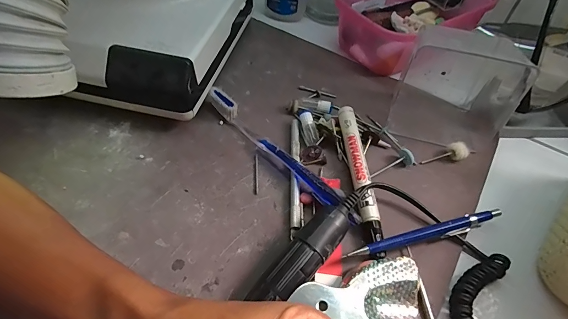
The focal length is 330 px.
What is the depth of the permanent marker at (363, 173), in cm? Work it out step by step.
Opposite edges: (343, 107), (376, 241)
Physical size parallel to the image plane ≈ 12.0 cm
Apparent size = √((376 − 343)² + (241 − 107)²) = 138 px
Distance from the camera = focal length × physical size ÷ apparent size = 330 × 12.0 ÷ 138 = 28.7 cm
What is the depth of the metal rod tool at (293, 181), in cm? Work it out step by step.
Opposite edges: (295, 118), (295, 228)
Physical size parallel to the image plane ≈ 9.8 cm
Apparent size = 228 − 118 = 110 px
Distance from the camera = focal length × physical size ÷ apparent size = 330 × 9.8 ÷ 110 = 29.4 cm
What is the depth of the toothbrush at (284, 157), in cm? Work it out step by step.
Opposite edges: (209, 92), (358, 224)
Physical size parallel to the image plane ≈ 17.9 cm
Apparent size = √((358 − 209)² + (224 − 92)²) = 199 px
Distance from the camera = focal length × physical size ÷ apparent size = 330 × 17.9 ÷ 199 = 29.7 cm
